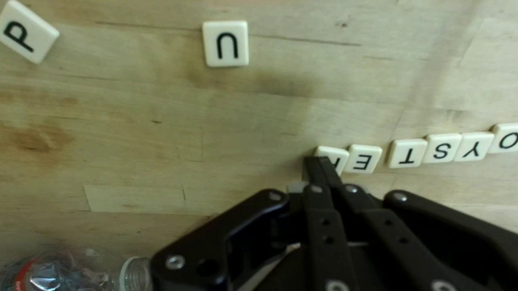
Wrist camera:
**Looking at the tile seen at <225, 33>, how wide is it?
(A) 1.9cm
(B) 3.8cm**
(A) 1.9cm

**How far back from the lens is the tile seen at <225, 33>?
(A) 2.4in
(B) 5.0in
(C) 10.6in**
(B) 5.0in

